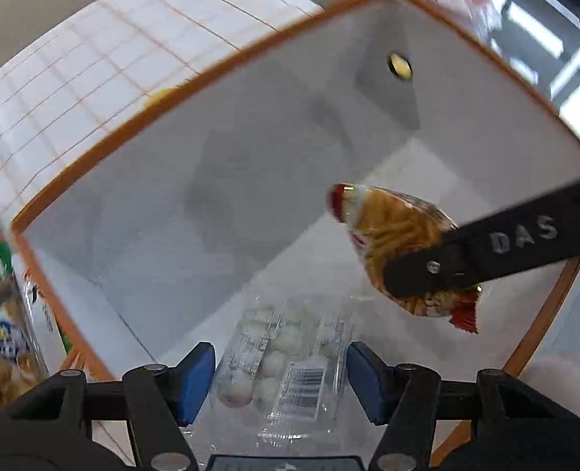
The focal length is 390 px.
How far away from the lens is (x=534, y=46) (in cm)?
140.6

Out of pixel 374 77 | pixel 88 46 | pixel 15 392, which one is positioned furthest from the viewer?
pixel 88 46

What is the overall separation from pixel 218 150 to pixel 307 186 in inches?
2.99

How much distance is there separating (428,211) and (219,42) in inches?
11.25

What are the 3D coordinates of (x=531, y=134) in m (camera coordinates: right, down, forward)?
(0.169, -0.073, 0.224)

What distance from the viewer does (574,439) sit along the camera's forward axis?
53mm

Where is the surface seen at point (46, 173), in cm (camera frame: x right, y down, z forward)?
(-21.0, -5.7, 28.2)

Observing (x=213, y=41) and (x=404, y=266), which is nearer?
(x=404, y=266)

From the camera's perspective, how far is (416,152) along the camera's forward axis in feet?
1.002

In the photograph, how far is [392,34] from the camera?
0.859 ft

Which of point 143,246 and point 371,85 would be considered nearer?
point 143,246

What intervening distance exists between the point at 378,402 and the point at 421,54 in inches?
10.03

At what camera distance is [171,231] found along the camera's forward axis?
0.860ft

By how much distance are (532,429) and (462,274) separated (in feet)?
0.241

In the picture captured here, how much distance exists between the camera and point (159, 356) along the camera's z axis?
9.23 inches

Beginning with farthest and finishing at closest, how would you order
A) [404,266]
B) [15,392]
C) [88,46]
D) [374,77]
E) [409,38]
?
[88,46]
[374,77]
[409,38]
[15,392]
[404,266]

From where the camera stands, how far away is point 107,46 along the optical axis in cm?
34.0

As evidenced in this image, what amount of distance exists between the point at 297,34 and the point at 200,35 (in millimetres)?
187

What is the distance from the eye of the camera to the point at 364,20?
0.796ft

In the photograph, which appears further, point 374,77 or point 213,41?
point 213,41

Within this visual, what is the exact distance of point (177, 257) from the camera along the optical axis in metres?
0.257

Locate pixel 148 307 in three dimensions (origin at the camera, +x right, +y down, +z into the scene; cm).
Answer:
(-9.6, 4.8, 24.4)

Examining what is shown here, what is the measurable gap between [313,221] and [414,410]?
8.16 inches
